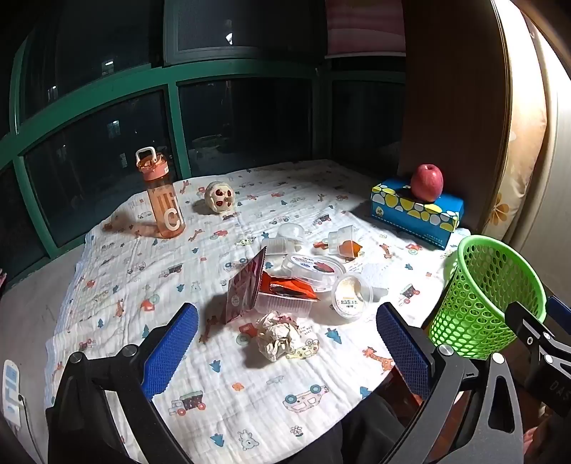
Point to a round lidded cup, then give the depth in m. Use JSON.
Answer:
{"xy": [352, 294], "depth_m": 0.318}

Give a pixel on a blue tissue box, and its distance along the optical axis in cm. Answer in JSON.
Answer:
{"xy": [416, 211], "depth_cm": 42.4}

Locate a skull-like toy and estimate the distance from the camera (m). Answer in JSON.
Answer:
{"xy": [220, 196], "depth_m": 0.562}

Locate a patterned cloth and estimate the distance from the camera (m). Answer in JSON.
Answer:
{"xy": [214, 375], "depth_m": 0.243}

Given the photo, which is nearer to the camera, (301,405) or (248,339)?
(301,405)

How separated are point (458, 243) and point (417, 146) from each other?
29.1 cm

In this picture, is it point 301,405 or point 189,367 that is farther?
point 189,367

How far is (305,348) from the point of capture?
274mm

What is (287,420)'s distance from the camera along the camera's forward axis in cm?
19.1

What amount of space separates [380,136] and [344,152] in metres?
0.21

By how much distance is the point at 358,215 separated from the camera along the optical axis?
1.830 ft

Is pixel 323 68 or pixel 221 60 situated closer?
pixel 221 60

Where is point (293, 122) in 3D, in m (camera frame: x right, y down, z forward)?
(0.035, -0.508, 0.831)

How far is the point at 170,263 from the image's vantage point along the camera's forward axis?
0.43 metres

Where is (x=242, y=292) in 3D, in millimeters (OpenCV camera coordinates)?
(-56, 65, 283)

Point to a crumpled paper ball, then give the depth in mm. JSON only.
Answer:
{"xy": [280, 336], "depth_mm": 244}

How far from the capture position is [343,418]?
19.2cm

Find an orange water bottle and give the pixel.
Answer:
(162, 195)

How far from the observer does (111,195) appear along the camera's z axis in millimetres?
566

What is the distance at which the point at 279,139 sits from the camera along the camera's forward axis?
0.84m

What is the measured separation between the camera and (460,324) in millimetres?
301

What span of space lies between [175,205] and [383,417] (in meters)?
0.63

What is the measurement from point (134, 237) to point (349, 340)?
60.0 cm
